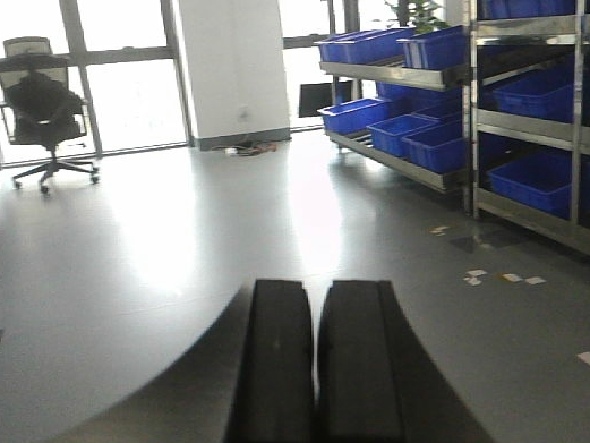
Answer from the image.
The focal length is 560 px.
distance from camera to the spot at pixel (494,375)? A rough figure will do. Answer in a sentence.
It's roughly 5 ft from the lens.
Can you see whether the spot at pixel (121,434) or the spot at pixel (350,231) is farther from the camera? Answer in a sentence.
The more distant is the spot at pixel (350,231).
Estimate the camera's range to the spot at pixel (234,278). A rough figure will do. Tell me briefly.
8 ft, roughly.
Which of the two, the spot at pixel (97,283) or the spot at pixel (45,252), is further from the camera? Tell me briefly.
The spot at pixel (45,252), I'd say.
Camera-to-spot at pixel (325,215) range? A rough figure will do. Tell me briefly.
Approximately 10 ft.
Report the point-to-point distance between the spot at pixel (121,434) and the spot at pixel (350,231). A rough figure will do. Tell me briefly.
Approximately 9 ft.
